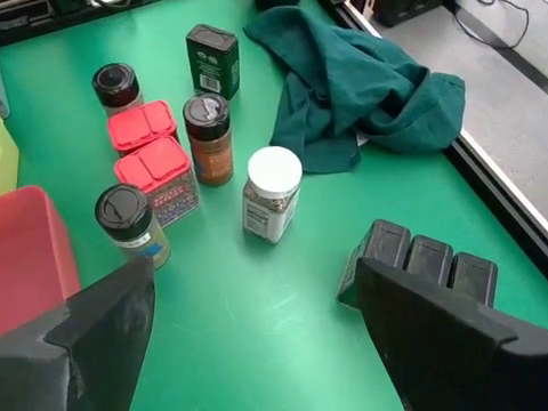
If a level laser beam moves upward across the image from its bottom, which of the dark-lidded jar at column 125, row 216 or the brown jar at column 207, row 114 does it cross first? The dark-lidded jar.
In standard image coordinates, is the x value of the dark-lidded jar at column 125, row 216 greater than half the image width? No.
